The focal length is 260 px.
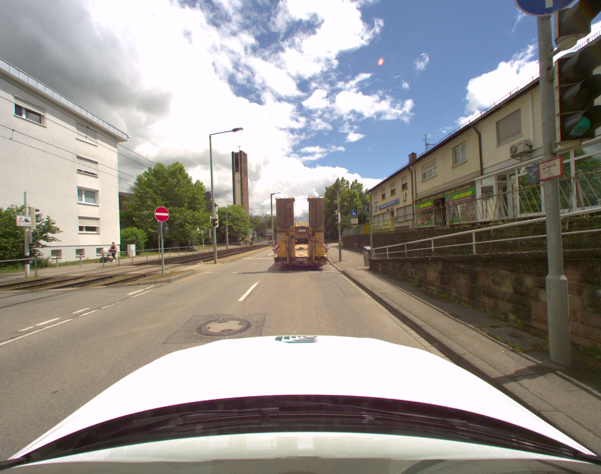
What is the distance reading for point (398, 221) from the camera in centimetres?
2874

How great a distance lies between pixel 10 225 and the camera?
50.8 ft

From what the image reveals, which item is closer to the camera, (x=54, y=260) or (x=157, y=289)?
(x=157, y=289)

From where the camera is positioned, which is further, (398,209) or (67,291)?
(398,209)

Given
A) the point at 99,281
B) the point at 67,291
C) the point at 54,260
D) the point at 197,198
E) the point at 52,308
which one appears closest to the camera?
the point at 52,308

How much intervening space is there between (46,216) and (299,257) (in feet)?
54.4

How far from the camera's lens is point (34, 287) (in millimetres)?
9678

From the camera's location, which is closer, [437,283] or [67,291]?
[437,283]

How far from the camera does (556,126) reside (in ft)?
8.79

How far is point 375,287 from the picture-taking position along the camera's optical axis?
286 inches

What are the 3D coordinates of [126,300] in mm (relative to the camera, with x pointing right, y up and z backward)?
(-4619, -1665, -6780)

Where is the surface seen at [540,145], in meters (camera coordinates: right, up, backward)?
(2.54, 0.95, -2.84)

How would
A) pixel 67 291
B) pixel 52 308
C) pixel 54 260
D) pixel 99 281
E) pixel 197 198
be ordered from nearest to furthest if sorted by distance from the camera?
pixel 52 308, pixel 67 291, pixel 99 281, pixel 54 260, pixel 197 198

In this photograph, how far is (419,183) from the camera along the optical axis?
23.6 m

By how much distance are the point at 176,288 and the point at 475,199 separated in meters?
16.9

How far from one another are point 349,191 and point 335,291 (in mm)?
52174

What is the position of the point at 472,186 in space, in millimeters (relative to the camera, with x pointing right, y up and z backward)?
(10596, 3091, -16412)

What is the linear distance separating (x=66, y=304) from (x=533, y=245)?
448 inches

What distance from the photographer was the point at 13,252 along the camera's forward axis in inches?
579

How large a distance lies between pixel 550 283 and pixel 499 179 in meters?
14.7

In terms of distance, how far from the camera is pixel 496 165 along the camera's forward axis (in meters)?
14.8

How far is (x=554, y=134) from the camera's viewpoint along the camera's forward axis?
2.66m

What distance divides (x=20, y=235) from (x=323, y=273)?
18.4 m
